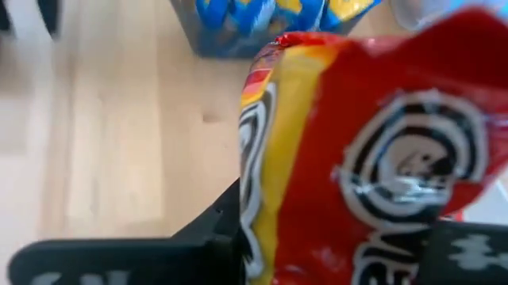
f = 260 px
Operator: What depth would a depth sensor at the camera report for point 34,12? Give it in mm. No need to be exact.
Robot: 338
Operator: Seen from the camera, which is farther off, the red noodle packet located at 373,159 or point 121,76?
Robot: point 121,76
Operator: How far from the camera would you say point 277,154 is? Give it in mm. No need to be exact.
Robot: 56
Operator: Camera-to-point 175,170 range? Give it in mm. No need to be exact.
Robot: 274
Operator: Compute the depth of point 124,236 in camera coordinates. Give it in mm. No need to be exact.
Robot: 250
